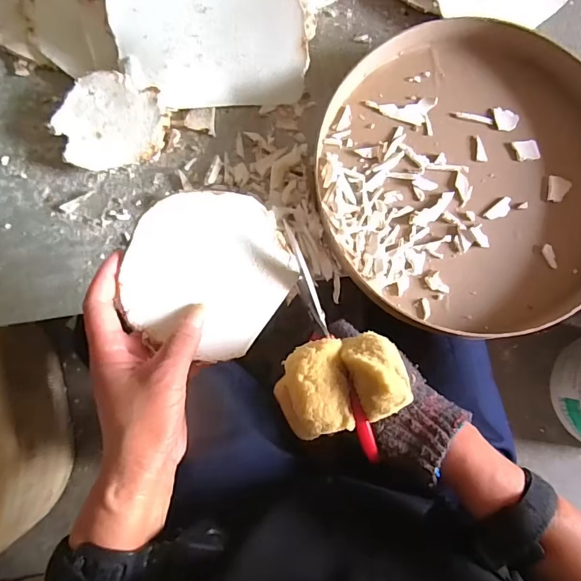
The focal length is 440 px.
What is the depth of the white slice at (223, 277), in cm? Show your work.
Endpoints: (117, 276), (299, 276)
Real size ≈ 13.5 cm
Size in the image = 299 − 117 = 182 px
Depth = focal length × real size / size in the image = 440 × 13.5 / 182 = 32.6 cm
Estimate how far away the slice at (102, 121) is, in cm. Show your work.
Endpoints: (49, 122), (168, 122)
Real size ≈ 11.6 cm
Size in the image = 168 − 49 = 119 px
Depth = focal length × real size / size in the image = 440 × 11.6 / 119 = 42.9 cm
